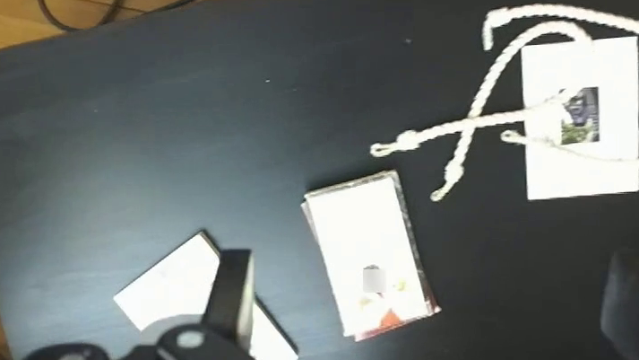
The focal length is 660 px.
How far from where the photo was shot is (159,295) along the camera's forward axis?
790mm

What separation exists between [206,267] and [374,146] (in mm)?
247

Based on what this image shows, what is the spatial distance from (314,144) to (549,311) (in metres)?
0.355

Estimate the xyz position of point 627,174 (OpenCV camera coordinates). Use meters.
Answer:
(0.364, -0.006, 0.790)

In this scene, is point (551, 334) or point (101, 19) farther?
point (101, 19)

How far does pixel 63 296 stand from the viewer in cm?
79.4

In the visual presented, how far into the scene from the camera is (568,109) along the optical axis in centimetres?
77.8

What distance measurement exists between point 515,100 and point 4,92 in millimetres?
597

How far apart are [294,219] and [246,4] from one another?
0.834ft

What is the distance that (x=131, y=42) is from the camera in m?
0.762

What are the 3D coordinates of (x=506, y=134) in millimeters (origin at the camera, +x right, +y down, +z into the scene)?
(218, -53, 777)

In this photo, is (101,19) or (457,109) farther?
(101,19)

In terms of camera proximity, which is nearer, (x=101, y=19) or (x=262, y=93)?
(x=262, y=93)

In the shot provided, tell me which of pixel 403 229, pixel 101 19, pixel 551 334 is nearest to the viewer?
pixel 403 229

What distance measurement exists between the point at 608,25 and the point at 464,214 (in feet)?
0.875

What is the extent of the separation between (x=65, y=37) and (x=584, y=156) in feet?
2.039

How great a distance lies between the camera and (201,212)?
785 mm

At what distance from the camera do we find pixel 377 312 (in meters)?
0.772

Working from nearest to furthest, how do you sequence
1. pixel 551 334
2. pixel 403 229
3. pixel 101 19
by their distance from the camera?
1. pixel 403 229
2. pixel 551 334
3. pixel 101 19

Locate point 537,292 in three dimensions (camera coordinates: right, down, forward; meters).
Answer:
(0.266, 0.138, 0.806)

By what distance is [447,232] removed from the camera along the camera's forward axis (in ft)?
2.599

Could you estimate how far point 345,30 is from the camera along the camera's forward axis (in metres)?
0.762

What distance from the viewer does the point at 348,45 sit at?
76.4cm
